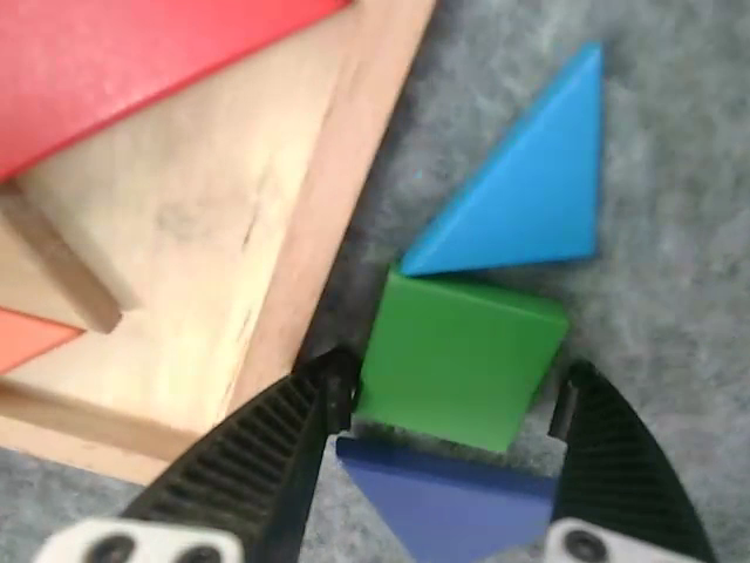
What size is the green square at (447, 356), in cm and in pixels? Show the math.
Actual size ≈ 3.6 cm
Edges: (370, 336), (541, 381)
Apparent size = sqrt((541 - 370)^2 + (381 - 336)^2) = 177 px
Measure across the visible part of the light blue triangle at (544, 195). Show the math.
Actual size ≈ 2.5 cm
Edges: (494, 152), (595, 239)
Apparent size = sqrt((595 - 494)^2 + (239 - 152)^2) = 133 px
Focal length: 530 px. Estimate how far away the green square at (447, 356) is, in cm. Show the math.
Distance = focal length * actual size / apparent size = 530 * 3.6 / 177 = 10.8 cm
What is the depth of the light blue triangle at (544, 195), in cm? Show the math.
Distance = focal length * actual size / apparent size = 530 * 2.5 / 133 = 10.0 cm
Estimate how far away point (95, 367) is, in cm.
12.5
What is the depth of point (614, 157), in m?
0.098
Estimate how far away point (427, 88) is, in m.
0.095
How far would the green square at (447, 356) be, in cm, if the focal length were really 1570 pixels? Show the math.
Distance = focal length * actual size / apparent size = 1570 * 3.6 / 177 = 31.9 cm
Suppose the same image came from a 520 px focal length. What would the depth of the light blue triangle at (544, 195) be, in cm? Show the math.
Distance = focal length * actual size / apparent size = 520 * 2.5 / 133 = 9.8 cm
